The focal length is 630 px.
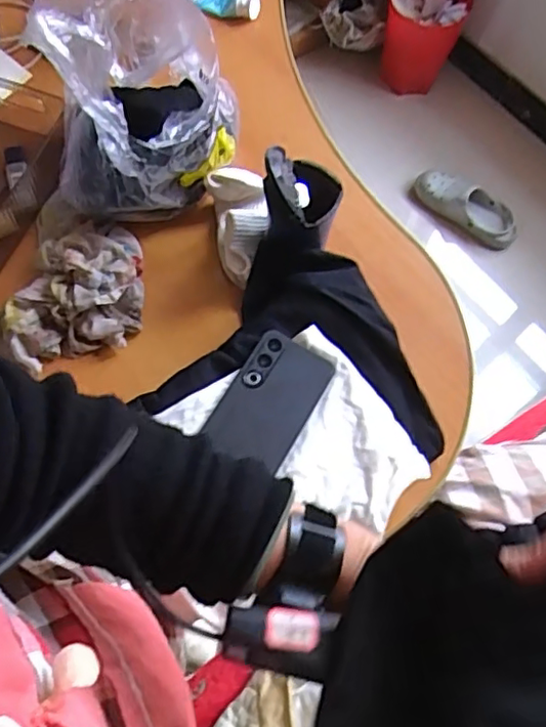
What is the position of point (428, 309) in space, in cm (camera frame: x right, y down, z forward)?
(16.4, -5.7, 66.5)

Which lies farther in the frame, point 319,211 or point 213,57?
point 319,211

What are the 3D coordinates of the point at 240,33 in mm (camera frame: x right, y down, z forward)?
(-45, -456, 846)

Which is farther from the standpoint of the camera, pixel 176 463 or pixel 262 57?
pixel 262 57

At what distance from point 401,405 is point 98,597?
1.120 ft

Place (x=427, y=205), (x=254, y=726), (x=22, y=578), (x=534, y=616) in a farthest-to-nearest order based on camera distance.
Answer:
(x=427, y=205) → (x=254, y=726) → (x=22, y=578) → (x=534, y=616)

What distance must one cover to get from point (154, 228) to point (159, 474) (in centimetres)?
43.1

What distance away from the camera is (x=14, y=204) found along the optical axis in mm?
691

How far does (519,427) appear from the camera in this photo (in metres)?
1.016

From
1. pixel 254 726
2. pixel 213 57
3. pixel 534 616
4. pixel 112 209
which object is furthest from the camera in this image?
pixel 254 726

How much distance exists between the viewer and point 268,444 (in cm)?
58.3

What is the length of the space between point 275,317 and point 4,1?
590 millimetres

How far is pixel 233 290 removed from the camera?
70.1cm

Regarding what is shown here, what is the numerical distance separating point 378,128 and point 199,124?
1428 mm

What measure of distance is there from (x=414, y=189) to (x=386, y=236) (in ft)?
3.310

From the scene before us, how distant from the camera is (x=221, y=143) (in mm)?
641

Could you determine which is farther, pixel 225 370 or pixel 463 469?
pixel 463 469

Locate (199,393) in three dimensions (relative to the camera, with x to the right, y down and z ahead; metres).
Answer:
(-0.070, 0.028, 0.594)

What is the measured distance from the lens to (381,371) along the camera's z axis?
2.099ft

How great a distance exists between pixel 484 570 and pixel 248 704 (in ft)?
1.943

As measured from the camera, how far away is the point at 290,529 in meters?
0.373

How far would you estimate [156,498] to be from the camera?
343 mm

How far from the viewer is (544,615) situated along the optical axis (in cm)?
33.7
